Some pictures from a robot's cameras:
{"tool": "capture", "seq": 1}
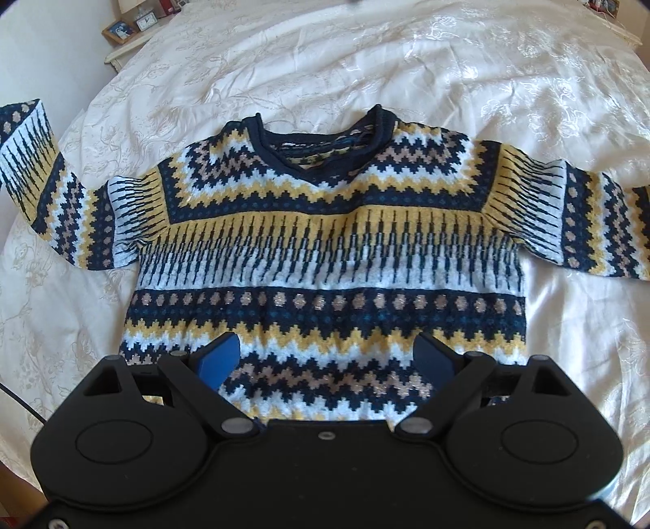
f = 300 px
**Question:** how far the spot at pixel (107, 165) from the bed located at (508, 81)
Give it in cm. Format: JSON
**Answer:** {"answer_cm": 67.3}

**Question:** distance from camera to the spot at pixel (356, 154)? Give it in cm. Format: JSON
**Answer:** {"answer_cm": 31.7}

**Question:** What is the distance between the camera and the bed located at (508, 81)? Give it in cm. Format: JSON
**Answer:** {"answer_cm": 32.6}

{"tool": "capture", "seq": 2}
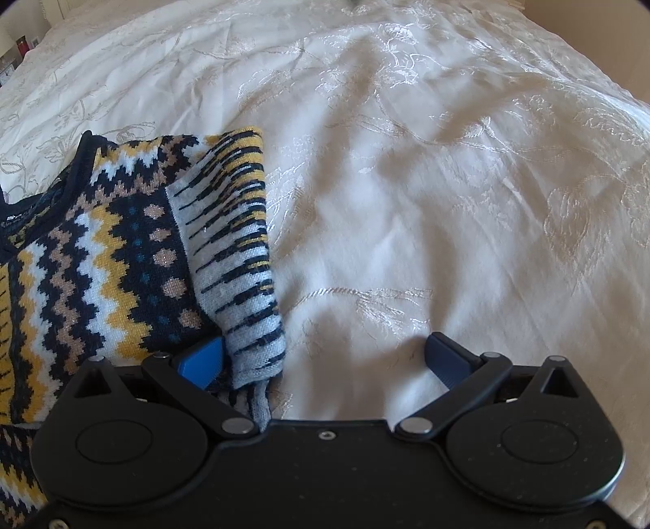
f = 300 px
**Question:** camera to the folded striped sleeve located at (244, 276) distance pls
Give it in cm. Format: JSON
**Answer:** {"answer_cm": 12.9}

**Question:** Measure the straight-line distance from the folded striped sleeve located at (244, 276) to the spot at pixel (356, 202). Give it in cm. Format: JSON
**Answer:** {"answer_cm": 7.7}

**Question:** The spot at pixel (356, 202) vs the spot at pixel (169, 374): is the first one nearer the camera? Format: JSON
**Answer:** {"answer": false}

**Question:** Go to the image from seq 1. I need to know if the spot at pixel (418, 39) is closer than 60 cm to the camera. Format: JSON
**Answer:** {"answer": true}

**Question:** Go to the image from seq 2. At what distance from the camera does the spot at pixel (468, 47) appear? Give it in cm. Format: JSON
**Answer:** {"answer_cm": 29.2}

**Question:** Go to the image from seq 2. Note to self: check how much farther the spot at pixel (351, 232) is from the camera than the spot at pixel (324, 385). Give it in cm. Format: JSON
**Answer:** {"answer_cm": 3.0}

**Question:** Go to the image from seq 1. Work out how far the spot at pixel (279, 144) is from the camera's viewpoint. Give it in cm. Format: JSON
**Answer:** {"answer_cm": 35.2}

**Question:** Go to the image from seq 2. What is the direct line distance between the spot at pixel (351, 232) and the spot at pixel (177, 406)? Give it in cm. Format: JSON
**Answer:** {"answer_cm": 12.1}

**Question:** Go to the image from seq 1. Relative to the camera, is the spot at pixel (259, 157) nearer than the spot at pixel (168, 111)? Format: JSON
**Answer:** {"answer": true}

